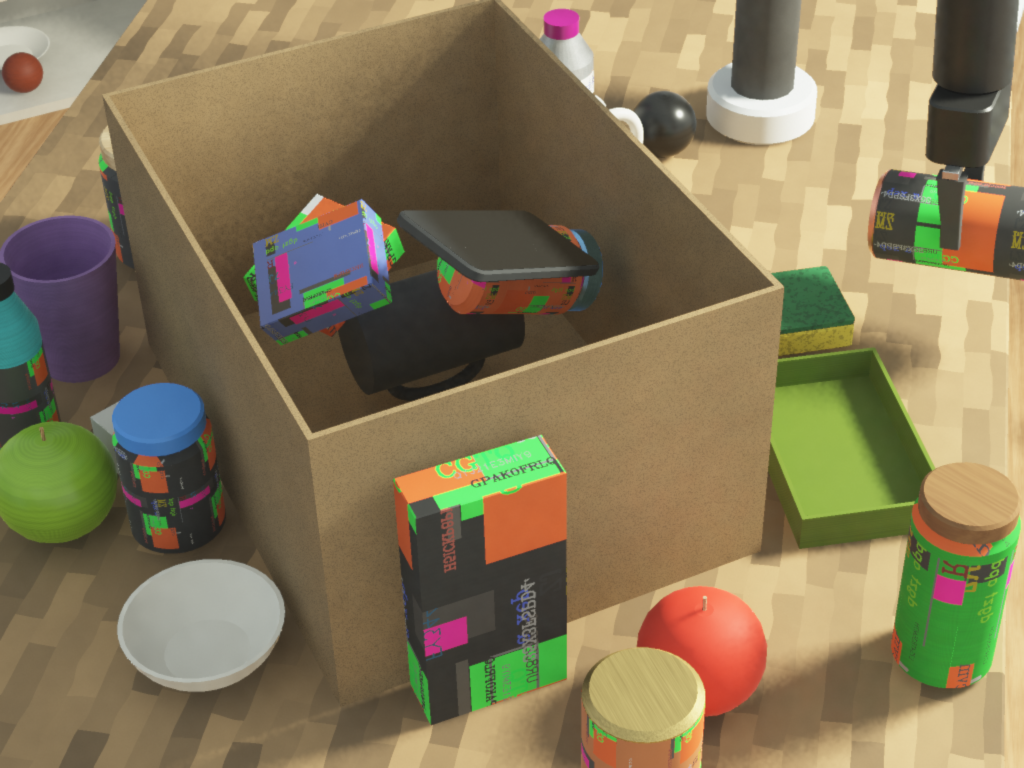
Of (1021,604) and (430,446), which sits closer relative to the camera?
(430,446)

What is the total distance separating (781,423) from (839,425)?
41 mm

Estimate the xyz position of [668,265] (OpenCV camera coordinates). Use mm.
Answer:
(103, -78, 1240)

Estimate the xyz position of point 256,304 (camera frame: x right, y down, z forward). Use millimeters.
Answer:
(-197, -61, 1452)

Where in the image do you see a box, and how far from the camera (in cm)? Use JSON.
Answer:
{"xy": [484, 577], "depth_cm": 108.0}

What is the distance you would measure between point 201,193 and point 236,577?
0.314 meters

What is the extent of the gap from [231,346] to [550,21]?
549 millimetres

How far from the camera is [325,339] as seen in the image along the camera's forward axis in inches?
56.24

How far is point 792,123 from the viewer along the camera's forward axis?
5.298 ft

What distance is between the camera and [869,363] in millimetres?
1374

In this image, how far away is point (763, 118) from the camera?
1605 mm

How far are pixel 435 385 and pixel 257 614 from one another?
0.248 meters

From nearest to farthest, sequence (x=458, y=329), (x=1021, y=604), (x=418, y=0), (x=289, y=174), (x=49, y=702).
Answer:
(x=49, y=702) → (x=458, y=329) → (x=289, y=174) → (x=418, y=0) → (x=1021, y=604)

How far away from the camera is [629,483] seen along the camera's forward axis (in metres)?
1.151

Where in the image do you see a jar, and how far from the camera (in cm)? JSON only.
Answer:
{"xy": [956, 574], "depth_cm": 108.6}

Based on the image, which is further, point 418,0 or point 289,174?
point 418,0

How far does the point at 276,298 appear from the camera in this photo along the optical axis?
1.233 metres

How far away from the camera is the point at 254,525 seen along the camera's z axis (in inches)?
48.99

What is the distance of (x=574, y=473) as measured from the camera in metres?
1.124
